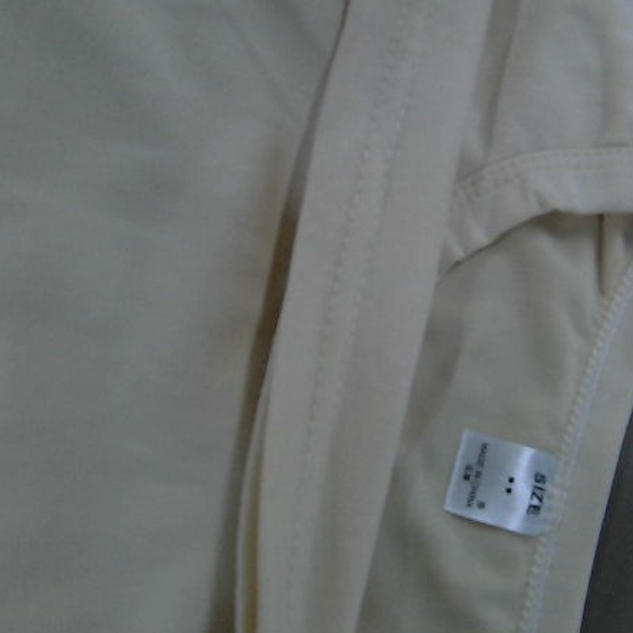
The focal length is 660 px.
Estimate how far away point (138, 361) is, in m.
0.15
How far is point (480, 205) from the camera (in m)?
0.17
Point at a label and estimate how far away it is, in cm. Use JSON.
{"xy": [501, 479], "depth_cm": 16.3}
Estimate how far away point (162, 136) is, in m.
0.15
